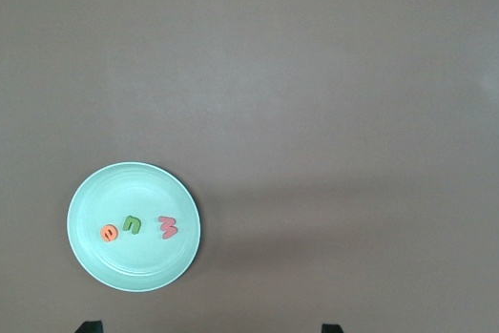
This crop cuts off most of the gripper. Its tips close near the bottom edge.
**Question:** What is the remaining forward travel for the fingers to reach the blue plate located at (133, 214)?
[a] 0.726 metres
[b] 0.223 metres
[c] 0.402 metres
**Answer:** [c] 0.402 metres

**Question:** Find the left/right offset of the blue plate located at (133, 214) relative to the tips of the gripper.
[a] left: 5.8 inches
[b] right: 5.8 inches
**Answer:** [a] left: 5.8 inches

